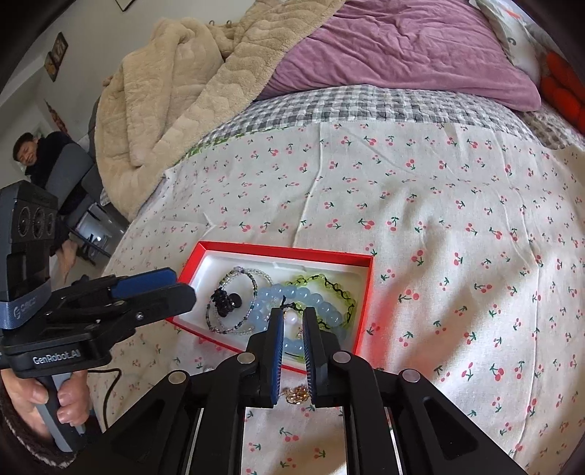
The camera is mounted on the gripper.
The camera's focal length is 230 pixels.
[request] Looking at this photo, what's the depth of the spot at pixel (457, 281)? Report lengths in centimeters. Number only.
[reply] 16.9
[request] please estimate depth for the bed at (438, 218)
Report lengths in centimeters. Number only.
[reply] 19.9
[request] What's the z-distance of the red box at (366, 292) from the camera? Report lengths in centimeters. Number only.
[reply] 14.5
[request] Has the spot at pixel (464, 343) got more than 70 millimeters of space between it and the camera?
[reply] Yes.
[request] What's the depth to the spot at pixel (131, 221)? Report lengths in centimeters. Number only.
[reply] 57.3
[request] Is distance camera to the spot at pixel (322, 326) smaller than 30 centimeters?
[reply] Yes.
